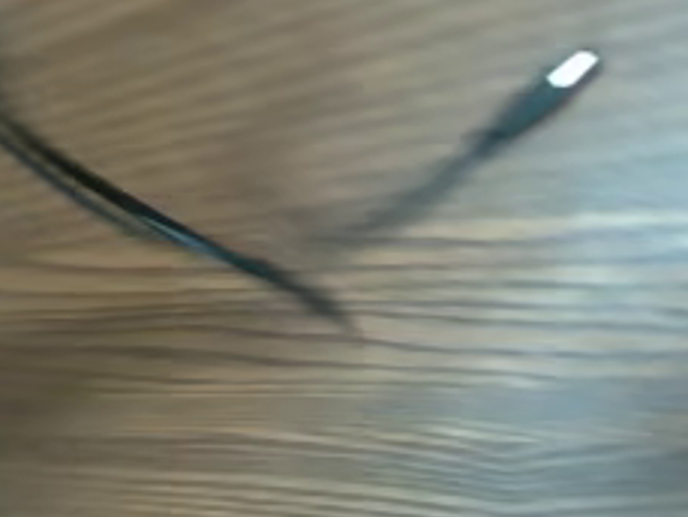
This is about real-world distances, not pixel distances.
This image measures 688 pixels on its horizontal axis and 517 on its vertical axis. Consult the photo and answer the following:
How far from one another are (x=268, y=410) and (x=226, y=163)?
3.61 inches

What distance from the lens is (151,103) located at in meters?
0.38

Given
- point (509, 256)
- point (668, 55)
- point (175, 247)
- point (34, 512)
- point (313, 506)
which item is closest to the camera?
point (668, 55)

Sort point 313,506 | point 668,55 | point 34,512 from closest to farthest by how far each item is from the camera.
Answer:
point 668,55 < point 313,506 < point 34,512

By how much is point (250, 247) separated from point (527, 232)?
10.2 cm

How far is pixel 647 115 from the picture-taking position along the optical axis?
30.3cm

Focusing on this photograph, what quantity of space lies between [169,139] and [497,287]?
0.457 ft

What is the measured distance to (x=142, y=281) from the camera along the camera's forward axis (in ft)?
1.24

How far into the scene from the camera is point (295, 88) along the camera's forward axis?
1.154 ft

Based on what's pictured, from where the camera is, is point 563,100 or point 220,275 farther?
point 220,275

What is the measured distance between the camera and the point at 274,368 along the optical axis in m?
0.36

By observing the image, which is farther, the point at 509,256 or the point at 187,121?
the point at 187,121

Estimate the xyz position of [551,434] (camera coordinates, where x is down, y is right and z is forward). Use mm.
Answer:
(56, 67, 316)

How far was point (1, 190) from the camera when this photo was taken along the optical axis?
1.333 feet

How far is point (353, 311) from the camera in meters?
0.34

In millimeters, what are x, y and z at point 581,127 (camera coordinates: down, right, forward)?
(-42, 77, 311)

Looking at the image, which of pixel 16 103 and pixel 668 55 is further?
pixel 16 103

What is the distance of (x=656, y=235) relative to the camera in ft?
0.99

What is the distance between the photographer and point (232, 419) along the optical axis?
1.189ft

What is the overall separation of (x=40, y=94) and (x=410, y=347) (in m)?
0.19

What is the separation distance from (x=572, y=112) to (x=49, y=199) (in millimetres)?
212

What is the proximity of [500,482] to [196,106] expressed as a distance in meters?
0.17

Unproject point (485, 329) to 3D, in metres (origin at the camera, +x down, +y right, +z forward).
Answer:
(0.023, 0.047, 0.324)
